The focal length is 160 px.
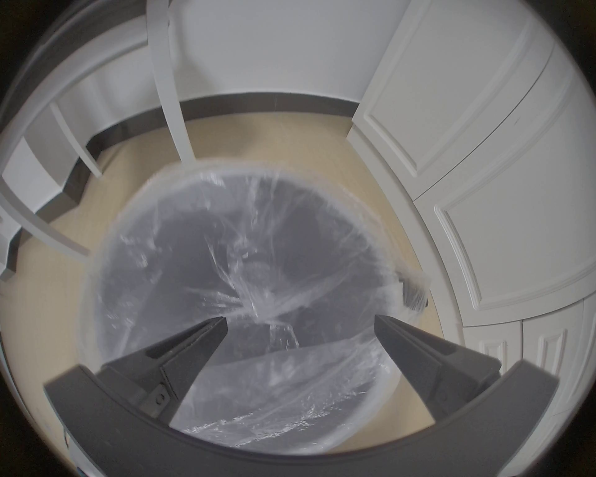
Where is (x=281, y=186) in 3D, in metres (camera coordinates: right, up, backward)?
(-0.014, 0.046, -0.132)

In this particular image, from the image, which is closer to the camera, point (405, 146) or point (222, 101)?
point (405, 146)

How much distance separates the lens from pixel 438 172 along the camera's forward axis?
0.310 metres

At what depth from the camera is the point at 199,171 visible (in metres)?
0.111

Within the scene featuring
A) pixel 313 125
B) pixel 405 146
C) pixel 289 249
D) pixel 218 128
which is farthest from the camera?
pixel 313 125

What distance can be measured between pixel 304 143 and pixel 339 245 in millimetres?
537

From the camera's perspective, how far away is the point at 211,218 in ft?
0.445

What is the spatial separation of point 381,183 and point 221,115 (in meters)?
0.684

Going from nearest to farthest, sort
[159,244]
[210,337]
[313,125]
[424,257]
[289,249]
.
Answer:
[210,337] → [159,244] → [289,249] → [424,257] → [313,125]

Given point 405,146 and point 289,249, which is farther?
point 405,146

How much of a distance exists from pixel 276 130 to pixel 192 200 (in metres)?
0.571

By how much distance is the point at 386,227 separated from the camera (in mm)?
461

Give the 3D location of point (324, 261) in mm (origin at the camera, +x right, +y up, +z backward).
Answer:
(25, -19, -153)

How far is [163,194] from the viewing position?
3.93 inches

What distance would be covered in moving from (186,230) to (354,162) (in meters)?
0.604

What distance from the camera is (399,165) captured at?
41.2 cm

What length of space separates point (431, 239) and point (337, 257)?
0.426 m

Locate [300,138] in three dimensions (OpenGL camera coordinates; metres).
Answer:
(0.007, 0.385, -0.544)

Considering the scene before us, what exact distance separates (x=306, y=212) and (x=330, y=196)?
2.5 centimetres

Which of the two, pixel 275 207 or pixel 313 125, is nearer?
pixel 275 207

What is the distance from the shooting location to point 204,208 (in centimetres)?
12.7

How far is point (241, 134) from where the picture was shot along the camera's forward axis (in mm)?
492

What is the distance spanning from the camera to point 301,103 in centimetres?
59.0
